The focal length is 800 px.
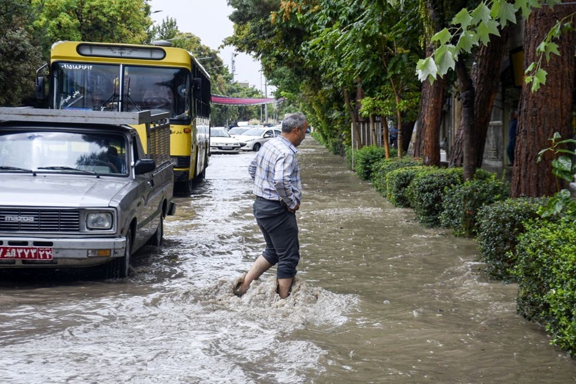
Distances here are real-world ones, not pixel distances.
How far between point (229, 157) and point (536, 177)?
110 feet

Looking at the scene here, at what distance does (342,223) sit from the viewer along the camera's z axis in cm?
1449

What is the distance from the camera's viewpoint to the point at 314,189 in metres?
22.3

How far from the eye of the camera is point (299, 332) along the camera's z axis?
672 cm

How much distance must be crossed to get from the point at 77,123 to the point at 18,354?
412 cm

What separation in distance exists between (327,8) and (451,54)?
1549cm

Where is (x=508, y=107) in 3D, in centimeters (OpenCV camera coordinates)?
(686, -264, 2505)

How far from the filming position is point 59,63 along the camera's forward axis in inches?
658

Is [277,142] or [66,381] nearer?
[66,381]

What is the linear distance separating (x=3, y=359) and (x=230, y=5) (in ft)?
109

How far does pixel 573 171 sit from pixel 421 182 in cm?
590

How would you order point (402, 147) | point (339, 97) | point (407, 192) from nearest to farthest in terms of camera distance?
point (407, 192) < point (402, 147) < point (339, 97)

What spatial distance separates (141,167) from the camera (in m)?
9.34

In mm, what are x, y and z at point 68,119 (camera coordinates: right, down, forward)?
(-2556, -841, 9359)

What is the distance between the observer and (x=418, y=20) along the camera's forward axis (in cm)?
1552

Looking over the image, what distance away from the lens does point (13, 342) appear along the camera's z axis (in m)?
6.29

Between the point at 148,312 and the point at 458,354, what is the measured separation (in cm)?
288

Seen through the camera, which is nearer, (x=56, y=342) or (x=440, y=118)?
(x=56, y=342)

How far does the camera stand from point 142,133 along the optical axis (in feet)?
48.0

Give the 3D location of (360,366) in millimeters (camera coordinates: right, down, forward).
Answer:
(526, 1265, 5812)

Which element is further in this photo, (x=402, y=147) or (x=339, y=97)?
(x=339, y=97)

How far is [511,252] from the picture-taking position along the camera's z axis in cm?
808

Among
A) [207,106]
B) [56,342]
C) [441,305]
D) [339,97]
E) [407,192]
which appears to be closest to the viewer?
[56,342]
